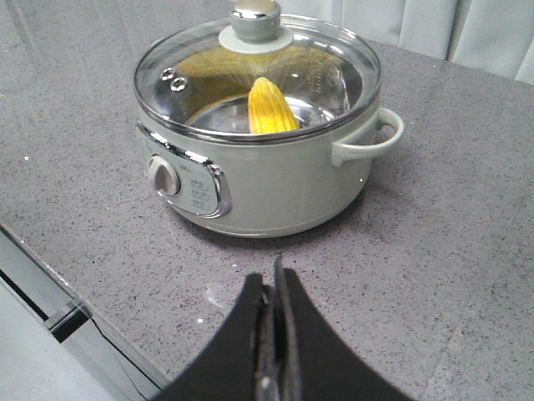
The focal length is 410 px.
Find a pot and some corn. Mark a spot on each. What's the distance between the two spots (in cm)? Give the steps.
Pot: at (239, 183), depth ≈ 34.4 cm
Corn: at (269, 112), depth ≈ 42.4 cm
Offset in the image plane ≈ 7.9 cm
Depth offset = 42.4 - 34.4 = 8.0 cm
Total distance = √(offset in the image plane² + depth offset²) = √(7.9² + 8.0²) = 11.2 cm
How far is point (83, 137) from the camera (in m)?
0.561
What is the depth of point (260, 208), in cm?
36.4
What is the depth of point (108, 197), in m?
0.475
